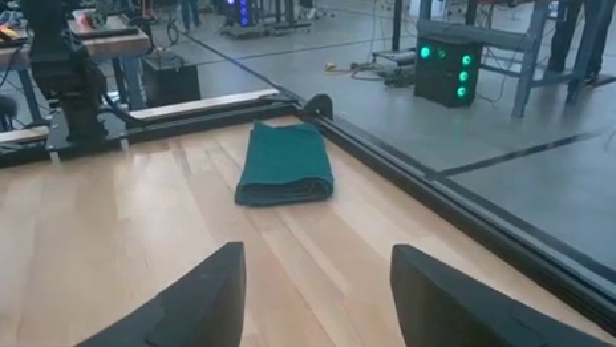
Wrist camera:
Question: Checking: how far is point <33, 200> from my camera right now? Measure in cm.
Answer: Point <33, 200> sits about 54.9 centimetres away.

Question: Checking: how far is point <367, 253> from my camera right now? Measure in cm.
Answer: Point <367, 253> sits about 43.2 centimetres away.

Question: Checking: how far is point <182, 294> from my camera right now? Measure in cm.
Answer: Point <182, 294> sits about 7.3 centimetres away.

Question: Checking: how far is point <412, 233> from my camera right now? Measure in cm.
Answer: Point <412, 233> sits about 46.4 centimetres away.

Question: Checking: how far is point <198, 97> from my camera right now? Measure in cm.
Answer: Point <198, 97> sits about 247.1 centimetres away.

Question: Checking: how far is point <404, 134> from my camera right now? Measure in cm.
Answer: Point <404, 134> sits about 284.3 centimetres away.

